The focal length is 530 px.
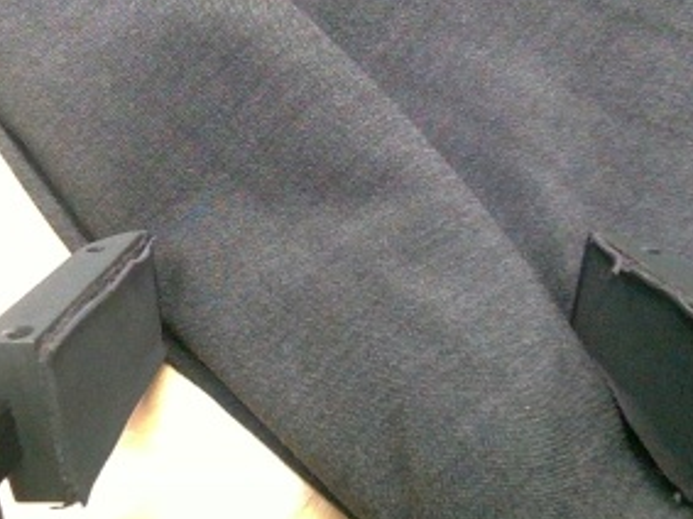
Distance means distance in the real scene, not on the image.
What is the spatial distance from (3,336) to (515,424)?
7.6 cm

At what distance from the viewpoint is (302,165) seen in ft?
0.35

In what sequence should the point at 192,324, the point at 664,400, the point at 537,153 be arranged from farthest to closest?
1. the point at 537,153
2. the point at 192,324
3. the point at 664,400

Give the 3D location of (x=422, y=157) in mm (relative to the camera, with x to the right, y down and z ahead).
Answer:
(15, -20, 106)

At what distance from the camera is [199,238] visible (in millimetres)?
109

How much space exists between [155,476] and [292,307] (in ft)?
0.16

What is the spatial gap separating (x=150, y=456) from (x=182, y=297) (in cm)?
3.2

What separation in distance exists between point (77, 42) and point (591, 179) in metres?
0.13

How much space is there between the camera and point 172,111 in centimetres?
11.3

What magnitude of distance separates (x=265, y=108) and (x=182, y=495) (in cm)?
8.4

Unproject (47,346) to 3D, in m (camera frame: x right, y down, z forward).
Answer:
(-0.038, 0.011, 0.066)

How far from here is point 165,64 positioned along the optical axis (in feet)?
0.38

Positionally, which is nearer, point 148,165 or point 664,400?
point 664,400

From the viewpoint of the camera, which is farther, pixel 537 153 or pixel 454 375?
pixel 537 153

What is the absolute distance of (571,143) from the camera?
0.451 ft

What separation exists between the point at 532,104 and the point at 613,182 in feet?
0.10

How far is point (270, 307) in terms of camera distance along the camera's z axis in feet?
0.33

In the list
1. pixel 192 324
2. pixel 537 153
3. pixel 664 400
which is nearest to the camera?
pixel 664 400

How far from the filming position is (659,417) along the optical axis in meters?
0.08

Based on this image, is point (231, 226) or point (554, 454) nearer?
point (554, 454)

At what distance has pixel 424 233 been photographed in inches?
3.97

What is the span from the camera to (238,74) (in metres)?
0.11

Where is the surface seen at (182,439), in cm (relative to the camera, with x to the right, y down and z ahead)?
(-3.2, 3.5, 10.2)
